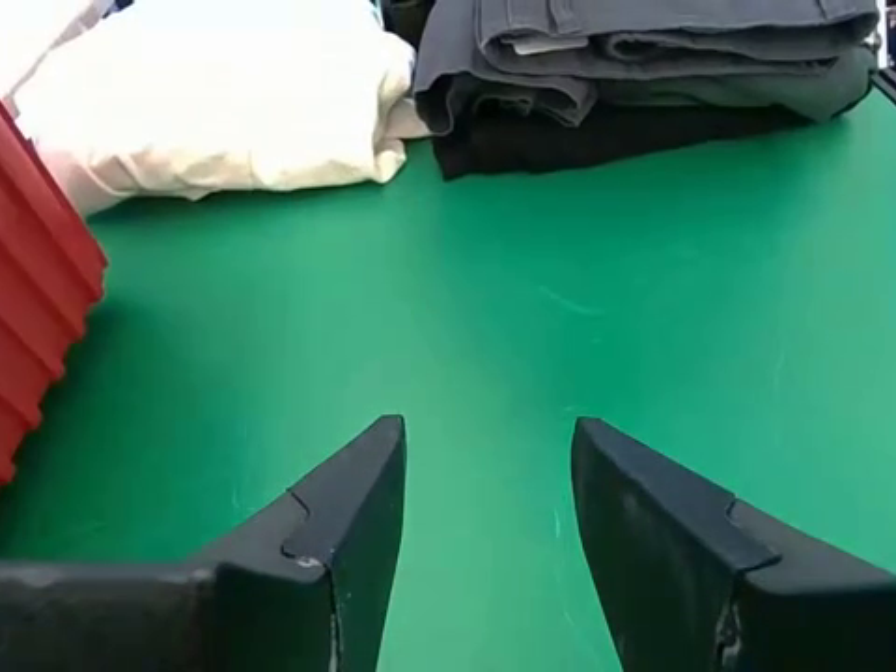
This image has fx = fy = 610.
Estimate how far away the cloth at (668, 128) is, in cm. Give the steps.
Physical size ≈ 27.8 cm
Edge pixels: (433, 144), (806, 120)
Apparent size = √((806 - 433)² + (144 - 120)²) = 374 px
Distance from the camera = focal length × physical size / apparent size = 610 × 27.8 / 374 = 45.3 cm
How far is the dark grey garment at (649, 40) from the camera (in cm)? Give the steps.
Physical size ≈ 24.1 cm
Edge pixels: (478, 40), (861, 40)
Apparent size = 861 - 478 = 383 px
Distance from the camera = focal length × physical size / apparent size = 610 × 24.1 / 383 = 38.4 cm
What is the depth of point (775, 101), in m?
0.42
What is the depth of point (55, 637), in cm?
3.6
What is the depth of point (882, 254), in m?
0.35
